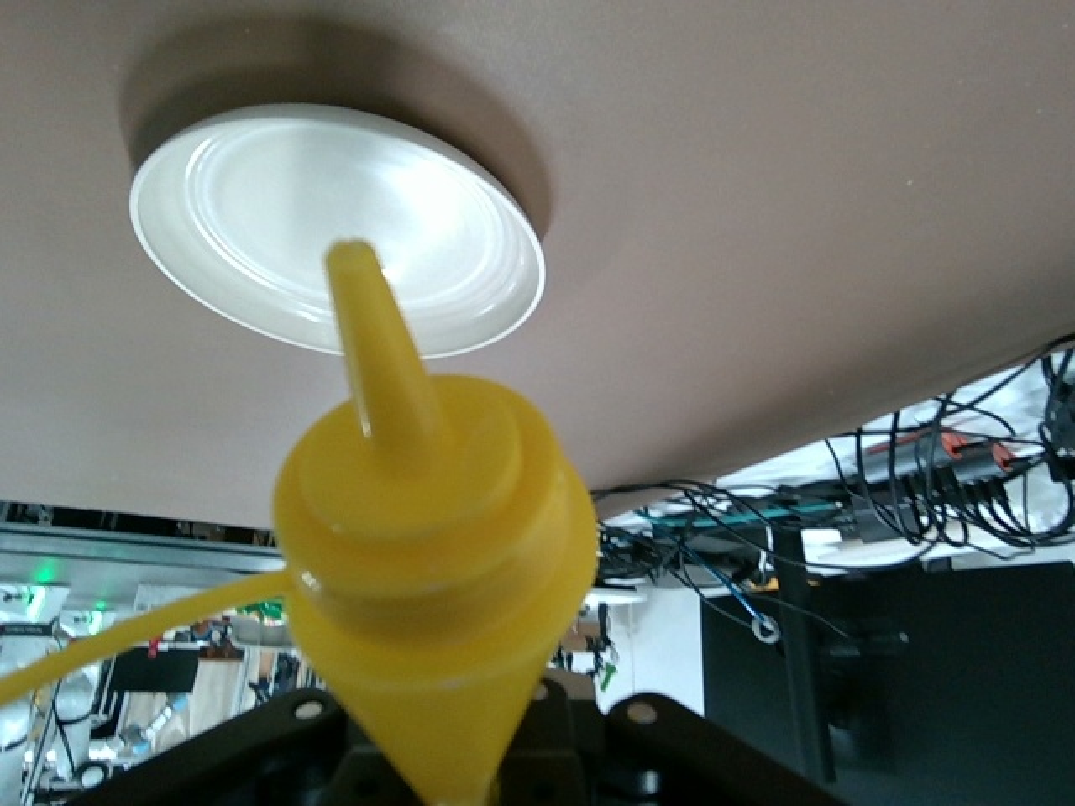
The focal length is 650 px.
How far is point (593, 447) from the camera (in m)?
0.65
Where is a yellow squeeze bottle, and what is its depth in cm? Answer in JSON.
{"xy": [434, 516], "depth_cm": 8.3}
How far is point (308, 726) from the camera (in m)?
0.11
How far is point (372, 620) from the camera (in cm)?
8.4
